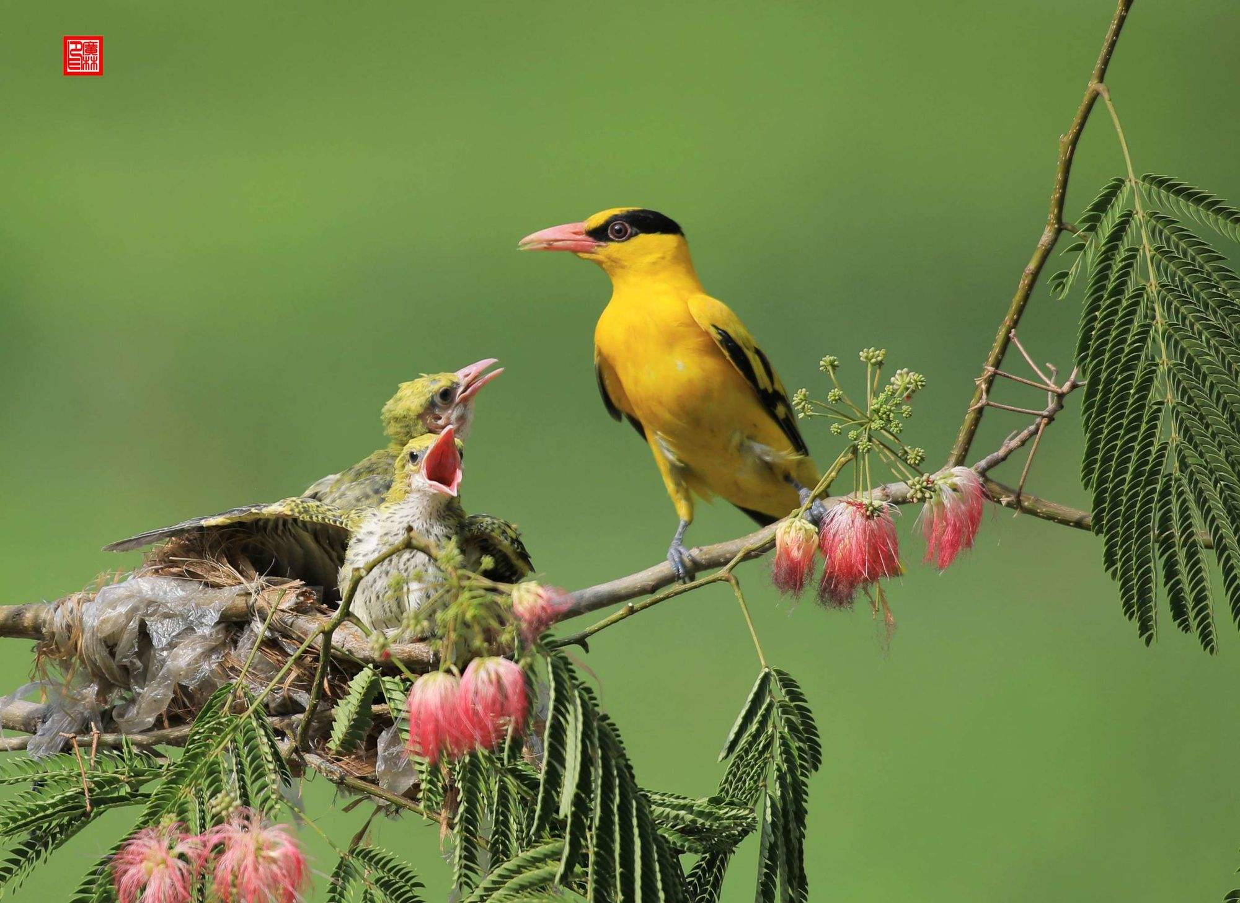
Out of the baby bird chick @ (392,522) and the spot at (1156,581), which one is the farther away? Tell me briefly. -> The baby bird chick @ (392,522), by depth.
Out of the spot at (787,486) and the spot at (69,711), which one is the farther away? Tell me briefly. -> The spot at (787,486), by depth.
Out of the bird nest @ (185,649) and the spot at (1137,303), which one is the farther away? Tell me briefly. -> The bird nest @ (185,649), by depth.
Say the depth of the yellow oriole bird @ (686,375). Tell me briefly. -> About 79.4 cm.
